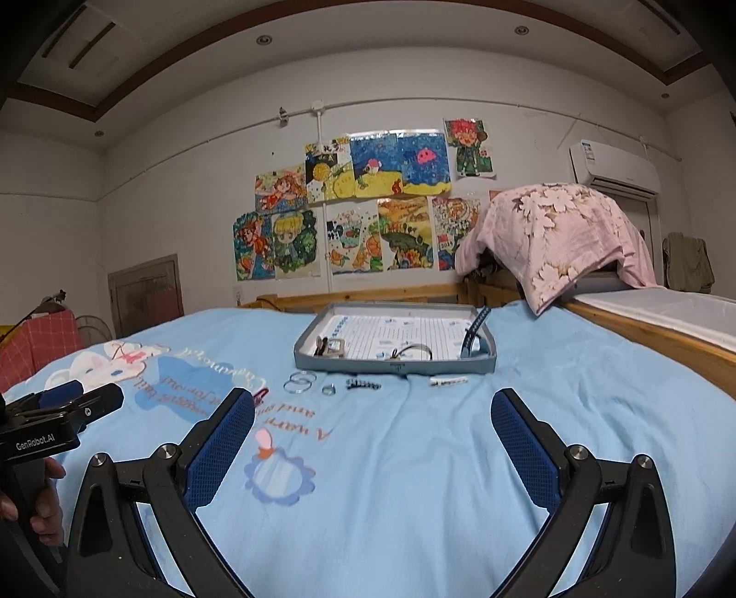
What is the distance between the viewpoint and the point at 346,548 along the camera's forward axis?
0.14m

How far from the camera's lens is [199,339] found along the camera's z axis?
1.685 feet

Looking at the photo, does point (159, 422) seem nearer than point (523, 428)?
No

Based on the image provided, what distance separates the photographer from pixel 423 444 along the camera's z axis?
0.840 ft

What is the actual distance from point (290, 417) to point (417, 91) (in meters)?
1.68

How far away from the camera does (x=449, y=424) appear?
0.937 feet

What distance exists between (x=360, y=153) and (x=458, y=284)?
85.0cm

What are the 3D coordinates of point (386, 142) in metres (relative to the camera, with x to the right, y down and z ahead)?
(0.083, -0.884, 1.298)

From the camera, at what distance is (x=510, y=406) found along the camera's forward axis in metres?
0.09

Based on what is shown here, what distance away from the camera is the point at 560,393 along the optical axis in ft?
0.84

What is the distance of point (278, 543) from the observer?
0.14m

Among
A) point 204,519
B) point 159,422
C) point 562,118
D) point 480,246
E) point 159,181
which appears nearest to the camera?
point 204,519

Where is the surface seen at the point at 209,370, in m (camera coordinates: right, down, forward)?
(-0.280, 0.102, 0.430)

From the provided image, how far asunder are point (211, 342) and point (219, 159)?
4.775ft

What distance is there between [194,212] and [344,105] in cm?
110.4

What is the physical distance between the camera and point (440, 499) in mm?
183

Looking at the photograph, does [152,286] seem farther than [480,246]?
Yes

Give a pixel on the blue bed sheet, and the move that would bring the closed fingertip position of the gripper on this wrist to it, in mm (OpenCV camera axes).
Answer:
(414,460), offset (39, 100, 105)
